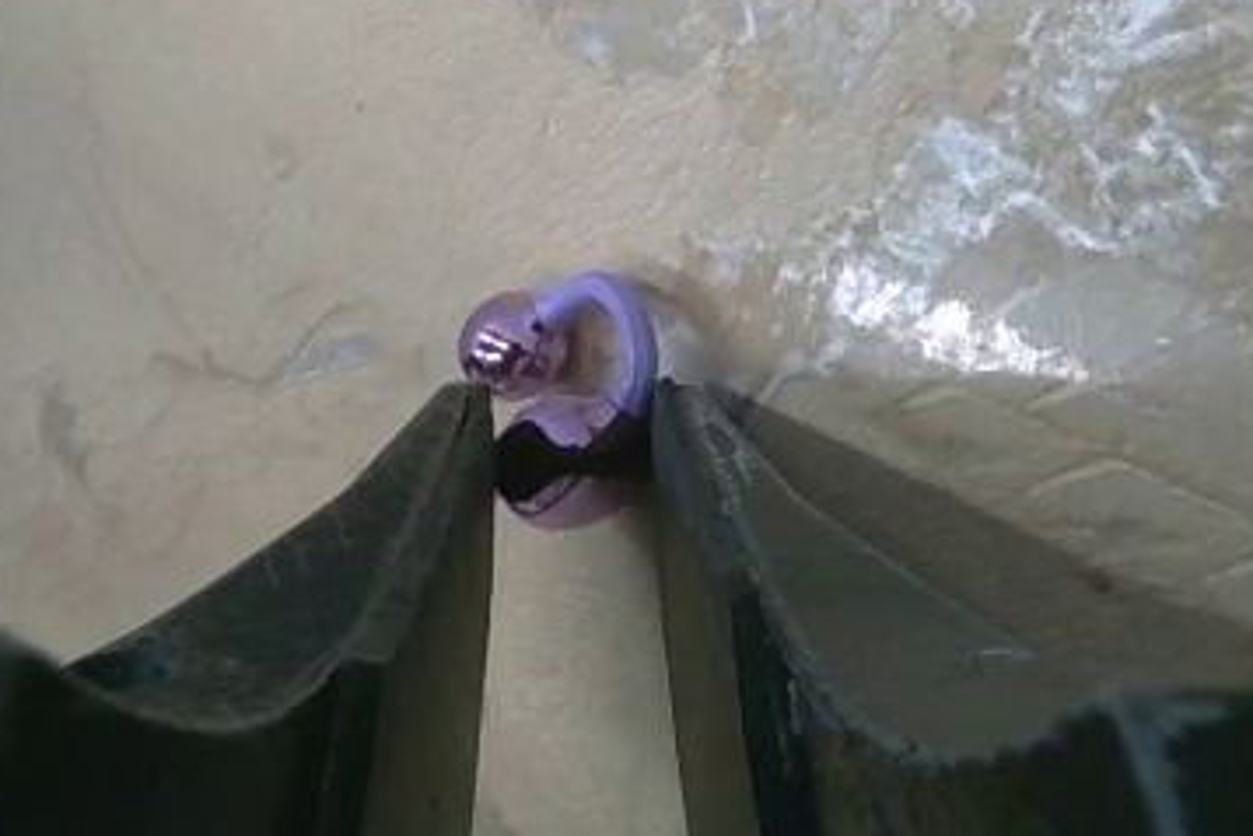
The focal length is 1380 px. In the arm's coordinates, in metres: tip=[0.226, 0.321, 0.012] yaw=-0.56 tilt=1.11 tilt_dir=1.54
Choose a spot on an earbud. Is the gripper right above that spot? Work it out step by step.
Earbud: at (575, 449)
Where the gripper would land: (578, 417)
Gap right in the picture ~ 0.003 m
Gap up in the picture ~ -0.003 m
Picture right, in the arm's axes = (cos(yaw), sin(yaw)) = (cos(-0.56), sin(-0.56)) = (0.847, -0.531)
Picture up, in the arm's axes = (-sin(yaw), cos(yaw)) = (0.531, 0.847)
Move = gap right * picture right + gap up * picture up = 0.003 * (0.847, -0.531) + (-0.003) * (0.531, 0.847) = (0.001, -0.004) m
Target = tip + move = (0.226, 0.321) + (0.001, -0.004) = (0.227, 0.317) m
Distance to move = sqrt(0.001**2 + (-0.004)**2) = 0.004 m
Lined up (within 0.02 m)? 0.004 < 0.02, so yes
